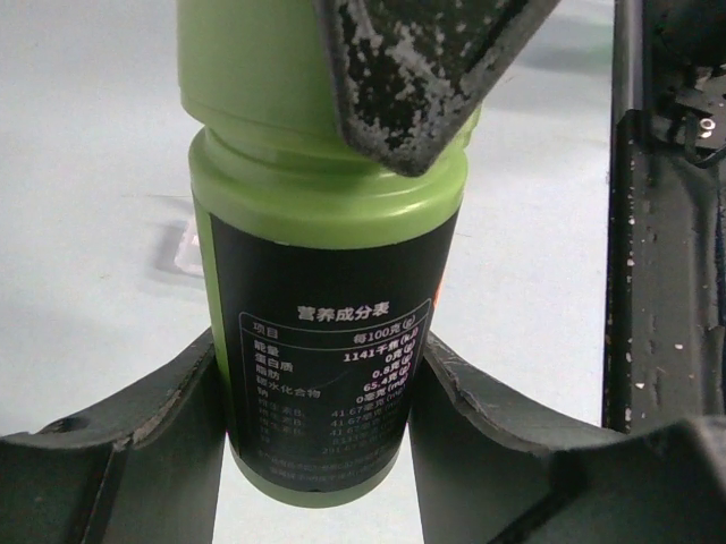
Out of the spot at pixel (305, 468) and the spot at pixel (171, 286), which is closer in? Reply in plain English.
The spot at pixel (305, 468) is nearer.

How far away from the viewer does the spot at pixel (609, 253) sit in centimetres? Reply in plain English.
The camera is 35.6 centimeters from the spot at pixel (609, 253).

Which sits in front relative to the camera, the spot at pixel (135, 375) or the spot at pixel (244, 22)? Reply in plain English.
The nearer one is the spot at pixel (244, 22).

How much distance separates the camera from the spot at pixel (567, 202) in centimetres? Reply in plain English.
36.8 centimeters, roughly.

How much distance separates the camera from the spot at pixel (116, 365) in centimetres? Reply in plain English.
That's 31.1 centimeters.

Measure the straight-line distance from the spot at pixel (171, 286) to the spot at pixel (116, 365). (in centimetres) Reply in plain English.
Around 6.3 centimeters, point to point.

